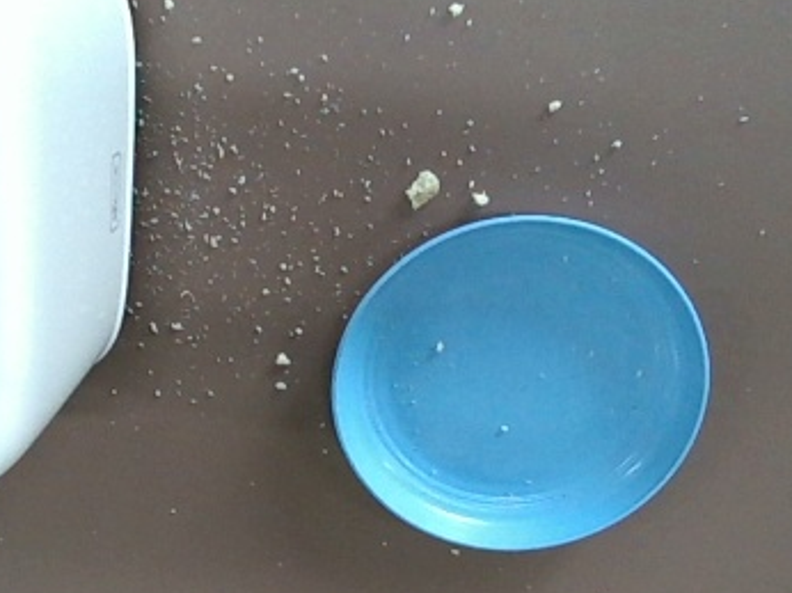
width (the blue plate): 19.6 cm
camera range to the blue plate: 48.7 cm
